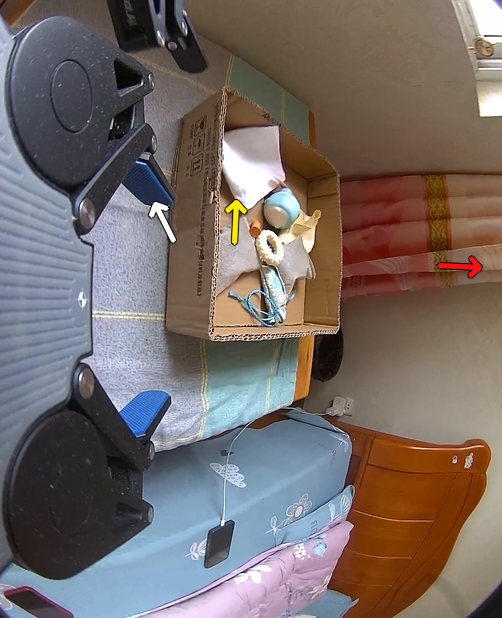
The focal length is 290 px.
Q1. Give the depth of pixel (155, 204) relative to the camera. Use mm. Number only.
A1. 131

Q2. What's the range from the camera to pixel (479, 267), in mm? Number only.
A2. 600

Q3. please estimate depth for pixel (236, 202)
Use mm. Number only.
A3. 334

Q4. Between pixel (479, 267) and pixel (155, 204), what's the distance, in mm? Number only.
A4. 871

